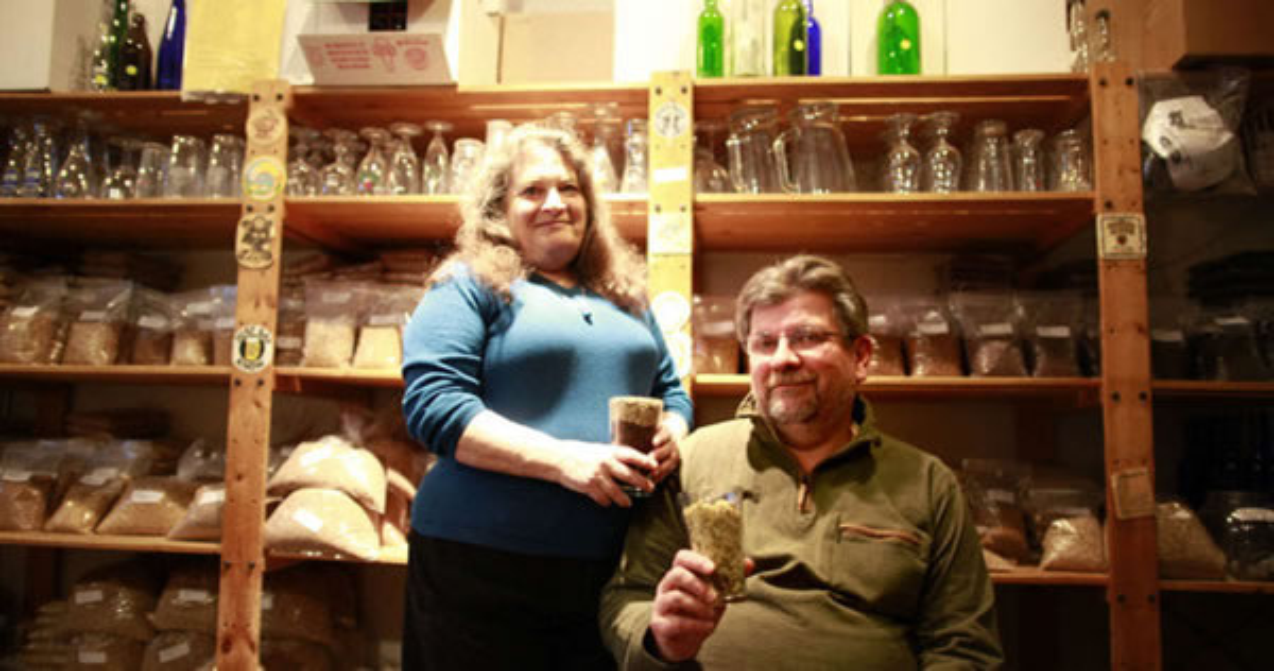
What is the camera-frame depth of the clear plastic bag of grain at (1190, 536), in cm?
191.8
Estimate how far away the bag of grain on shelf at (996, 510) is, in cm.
208.0
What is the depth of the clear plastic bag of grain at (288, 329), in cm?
228.2
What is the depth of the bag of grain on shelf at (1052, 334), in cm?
212.7
